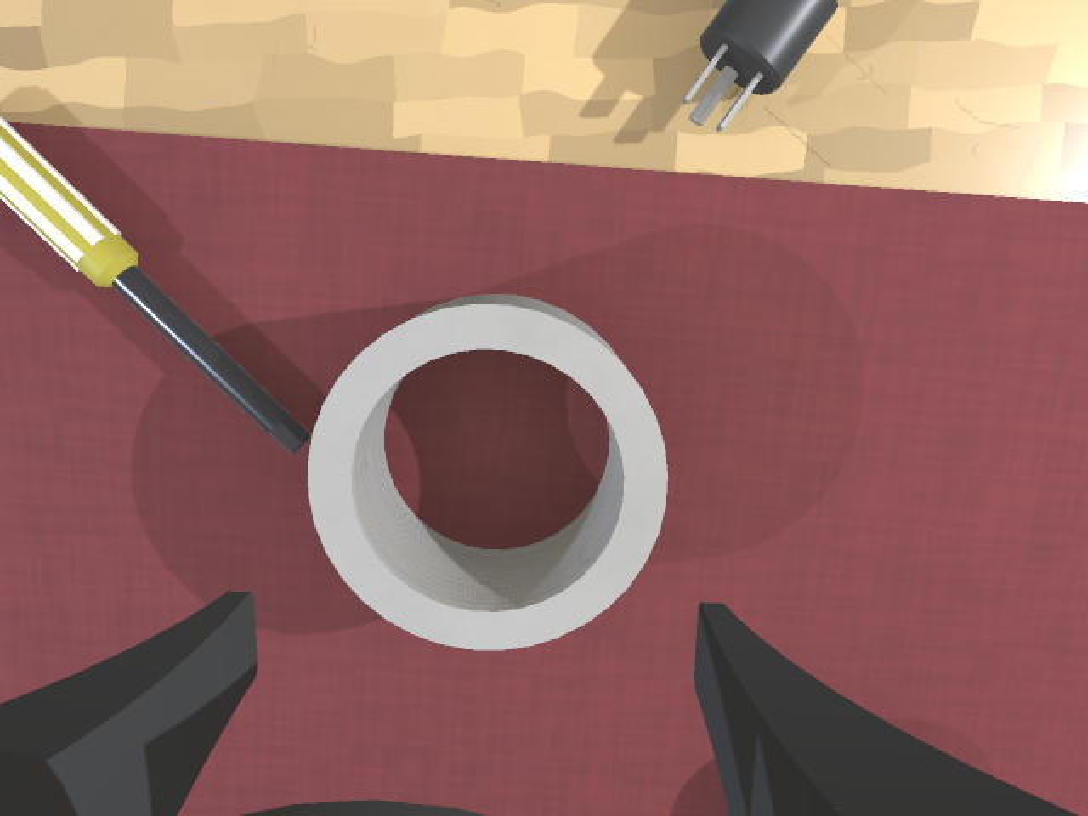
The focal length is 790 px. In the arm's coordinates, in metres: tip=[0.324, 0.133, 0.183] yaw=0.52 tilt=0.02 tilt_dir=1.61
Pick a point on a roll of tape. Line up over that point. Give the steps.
Roll of tape: pixel (456, 573)
Going straight down, the gripper lands at: (507, 436)
Offset right in the picture ≈ -0.014 m
Offset up in the picture ≈ -0.039 m
Picture right, in the arm's axes = (cos(yaw), sin(yaw)) = (cos(0.52), sin(0.52)) = (0.868, 0.497)
Picture up, in the arm's axes = (-sin(yaw), cos(yaw)) = (-0.497, 0.868)
Move = offset right × picture right + offset up × picture up = -0.014 × (0.868, 0.497) + (-0.039) × (-0.497, 0.868) = (0.007, -0.041) m
Goal = tip + move = (0.324, 0.133) + (0.007, -0.041) = (0.331, 0.092) m
Distance to move = √(0.007² + (-0.041)²) = 0.042 m
Already lined up (within 0.02 m)? 0.042 ≥ 0.02, so no
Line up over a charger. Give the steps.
Charger: pixel (755, 48)
Going straight down, the gripper lands at: (507, 436)
Offset right in the picture ≈ 0.066 m
Offset up in the picture ≈ 0.118 m
Picture right, in the arm's axes = (cos(yaw), sin(yaw)) = (cos(0.52), sin(0.52)) = (0.868, 0.497)
Picture up, in the arm's axes = (-sin(yaw), cos(yaw)) = (-0.497, 0.868)
Move = offset right × picture right + offset up × picture up = 0.066 × (0.868, 0.497) + 0.118 × (-0.497, 0.868) = (-0.001, 0.135) m
Goal = tip + move = (0.324, 0.133) + (-0.001, 0.135) = (0.323, 0.268) m
Distance to move = √((-0.001)² + 0.135²) = 0.135 m
Already lined up (within 0.02 m)? 0.135 ≥ 0.02, so no
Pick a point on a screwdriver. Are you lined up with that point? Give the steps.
Screwdriver: pixel (121, 271)
Going straight down, the gripper lands at: (507, 436)
Offset right in the picture ≈ -0.119 m
Offset up in the picture ≈ 0.052 m
Picture right, in the arm's axes = (cos(yaw), sin(yaw)) = (cos(0.52), sin(0.52)) = (0.868, 0.497)
Picture up, in the arm's axes = (-sin(yaw), cos(yaw)) = (-0.497, 0.868)
Move = offset right × picture right + offset up × picture up = -0.119 × (0.868, 0.497) + 0.052 × (-0.497, 0.868) = (-0.129, -0.014) m
Goal = tip + move = (0.324, 0.133) + (-0.129, -0.014) = (0.195, 0.119) m
Distance to move = √((-0.129)² + (-0.014)²) = 0.130 m
Lined up (within 0.02 m)? 0.130 ≥ 0.02, so no
